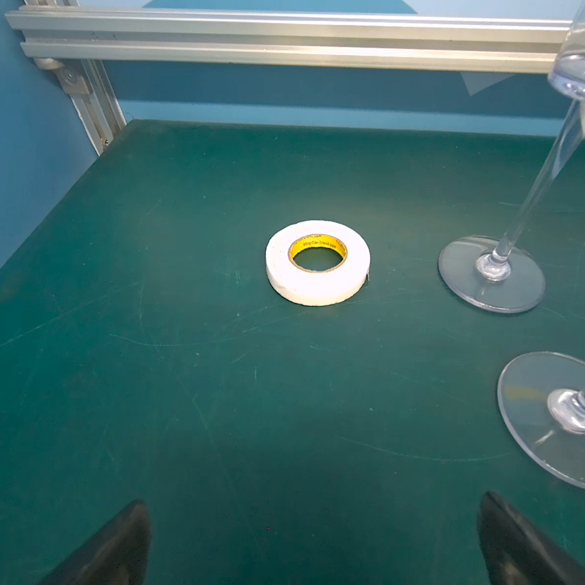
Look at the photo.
**Question:** Give a pixel on the white tape roll, and its distance along the optical axis in centimetres.
**Answer:** (318, 263), 23.7cm

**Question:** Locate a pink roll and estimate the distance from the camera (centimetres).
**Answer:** no pink roll in view

